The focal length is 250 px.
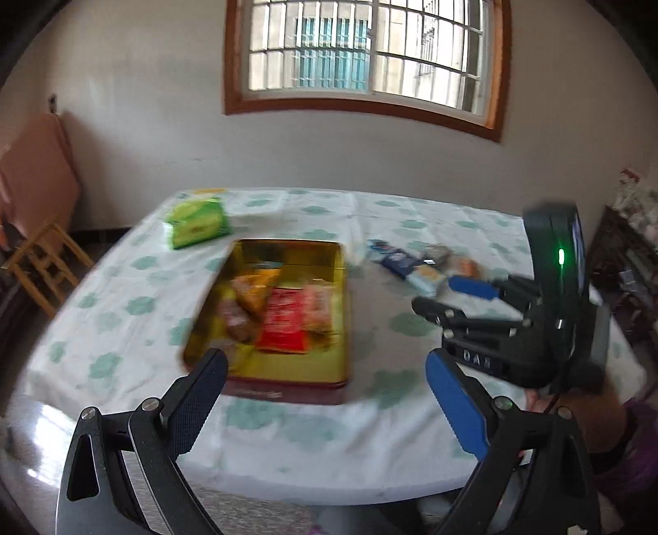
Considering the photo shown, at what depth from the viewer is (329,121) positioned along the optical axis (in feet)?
3.643

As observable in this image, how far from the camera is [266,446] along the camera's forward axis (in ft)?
0.674

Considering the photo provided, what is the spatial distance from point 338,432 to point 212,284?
0.237 m

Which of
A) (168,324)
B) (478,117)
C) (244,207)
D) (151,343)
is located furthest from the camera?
(478,117)

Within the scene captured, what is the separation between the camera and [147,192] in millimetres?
1342

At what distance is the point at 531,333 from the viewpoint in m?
0.114

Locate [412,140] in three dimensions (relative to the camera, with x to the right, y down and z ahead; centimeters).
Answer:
(44.6, -73.7, 113.9)

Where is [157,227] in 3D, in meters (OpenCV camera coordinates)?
(-0.429, -0.131, 0.524)

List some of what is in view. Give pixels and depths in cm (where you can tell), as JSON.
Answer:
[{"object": "wooden chair", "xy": [41, 263]}, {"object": "green pack", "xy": [195, 224], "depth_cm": 45.1}, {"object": "red packet", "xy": [284, 321], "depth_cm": 31.5}, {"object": "gold tin box", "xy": [344, 287], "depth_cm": 32.6}]

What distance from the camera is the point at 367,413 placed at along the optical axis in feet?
0.786

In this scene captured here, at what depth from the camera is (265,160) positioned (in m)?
1.250

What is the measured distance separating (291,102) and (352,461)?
1384 millimetres

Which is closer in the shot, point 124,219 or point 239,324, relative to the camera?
point 239,324

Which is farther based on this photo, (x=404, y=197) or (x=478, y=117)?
(x=478, y=117)

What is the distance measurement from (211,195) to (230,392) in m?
0.619

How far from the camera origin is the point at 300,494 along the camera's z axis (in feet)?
0.557

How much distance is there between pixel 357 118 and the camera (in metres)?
1.091

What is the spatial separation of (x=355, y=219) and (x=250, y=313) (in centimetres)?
35.4
